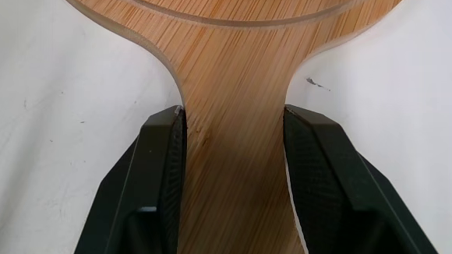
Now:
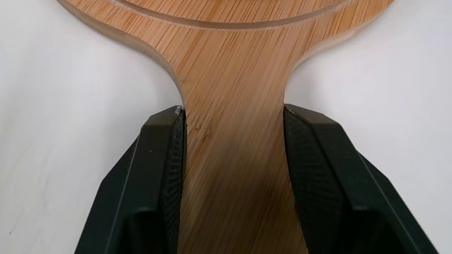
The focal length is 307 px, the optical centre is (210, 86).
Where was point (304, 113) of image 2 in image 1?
on the gripper
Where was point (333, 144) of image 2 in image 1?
on the gripper
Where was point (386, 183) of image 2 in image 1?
on the gripper
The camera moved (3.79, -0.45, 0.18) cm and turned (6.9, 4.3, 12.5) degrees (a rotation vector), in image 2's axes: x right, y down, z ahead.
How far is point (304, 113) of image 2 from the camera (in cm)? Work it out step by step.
Same point in image 1: it moves with the camera, so can't triangulate
Estimated depth ≈ 8.7 cm
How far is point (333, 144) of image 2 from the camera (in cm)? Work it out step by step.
Same point in image 1: it moves with the camera, so can't triangulate
Estimated depth ≈ 6.9 cm
